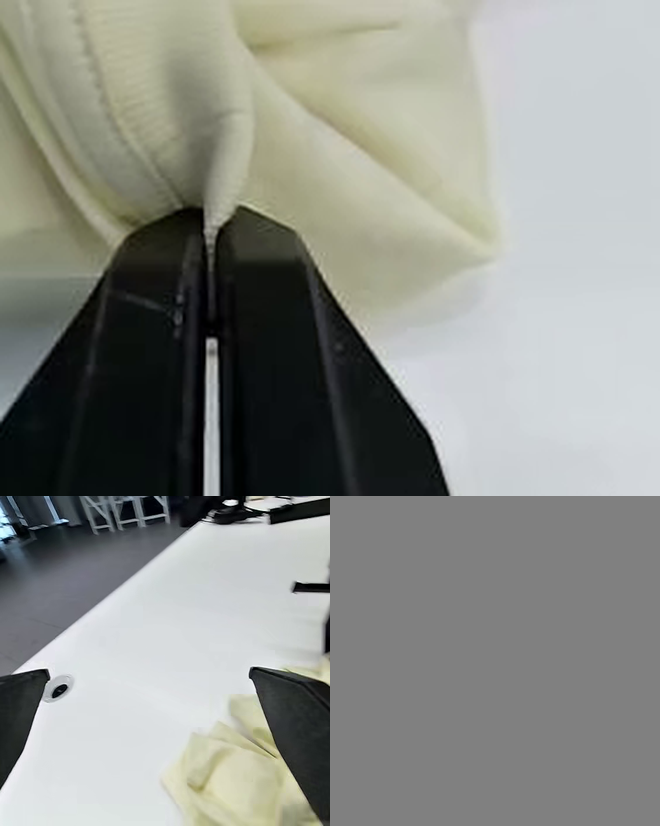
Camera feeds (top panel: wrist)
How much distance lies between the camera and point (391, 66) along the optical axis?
126mm

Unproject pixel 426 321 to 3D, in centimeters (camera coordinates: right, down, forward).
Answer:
(1.8, 1.3, 13.9)

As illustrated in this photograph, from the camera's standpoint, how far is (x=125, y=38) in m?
0.086

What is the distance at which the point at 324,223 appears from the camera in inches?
4.59

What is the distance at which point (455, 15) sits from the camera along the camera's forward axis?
133 millimetres

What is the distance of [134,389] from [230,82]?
0.153 feet

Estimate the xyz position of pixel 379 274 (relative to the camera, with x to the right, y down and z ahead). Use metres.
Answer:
(0.008, 0.005, 0.129)

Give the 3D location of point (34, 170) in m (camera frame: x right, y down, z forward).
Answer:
(-0.043, -0.011, 0.098)

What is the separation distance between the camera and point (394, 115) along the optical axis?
0.126 metres

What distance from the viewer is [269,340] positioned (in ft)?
0.226

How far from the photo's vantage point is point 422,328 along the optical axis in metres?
0.139

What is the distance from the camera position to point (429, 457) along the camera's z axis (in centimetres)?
6.4

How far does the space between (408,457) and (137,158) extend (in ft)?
0.168

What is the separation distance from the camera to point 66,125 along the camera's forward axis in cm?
8.9
